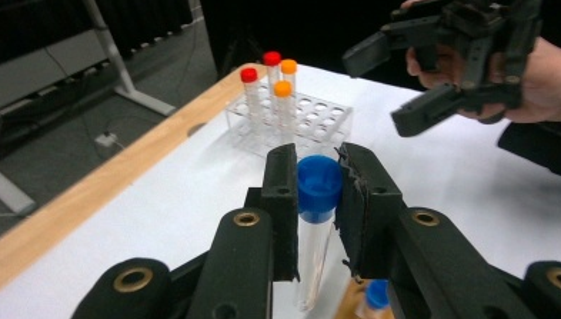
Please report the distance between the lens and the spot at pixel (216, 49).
about 1.62m
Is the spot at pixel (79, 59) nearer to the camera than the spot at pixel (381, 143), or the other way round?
the spot at pixel (381, 143)
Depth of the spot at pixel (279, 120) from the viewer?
about 0.39m
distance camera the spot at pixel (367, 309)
about 0.19m
